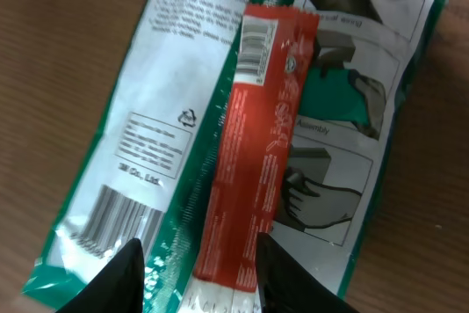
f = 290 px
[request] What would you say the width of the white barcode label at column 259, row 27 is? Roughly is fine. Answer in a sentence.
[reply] I'd put it at 13 mm.
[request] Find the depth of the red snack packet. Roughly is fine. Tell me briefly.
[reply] Roughly 125 mm from the viewpoint.
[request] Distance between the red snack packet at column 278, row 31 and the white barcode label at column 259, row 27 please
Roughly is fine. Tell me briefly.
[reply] Approximately 9 mm.
